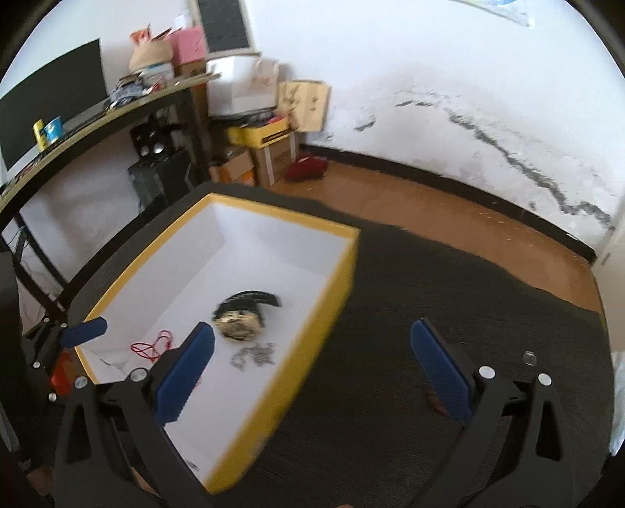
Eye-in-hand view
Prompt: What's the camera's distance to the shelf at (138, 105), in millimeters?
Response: Roughly 483 millimeters.

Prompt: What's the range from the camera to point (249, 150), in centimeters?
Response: Roughly 122.2 centimeters.

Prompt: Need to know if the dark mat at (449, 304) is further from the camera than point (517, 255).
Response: no

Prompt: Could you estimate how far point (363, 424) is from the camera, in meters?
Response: The depth is 0.211 meters.

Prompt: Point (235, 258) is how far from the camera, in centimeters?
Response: It's about 38.3 centimeters away.

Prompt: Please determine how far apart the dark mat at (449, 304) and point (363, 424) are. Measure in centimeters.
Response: Best guess: 21.1 centimeters.

